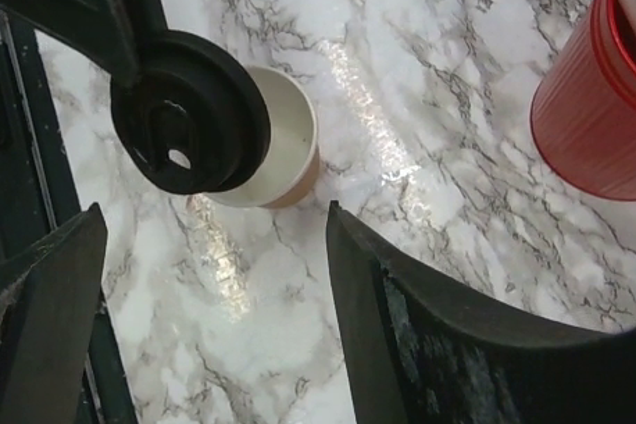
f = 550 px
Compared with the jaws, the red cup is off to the right.
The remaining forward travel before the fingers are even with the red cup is 10.0 centimeters.
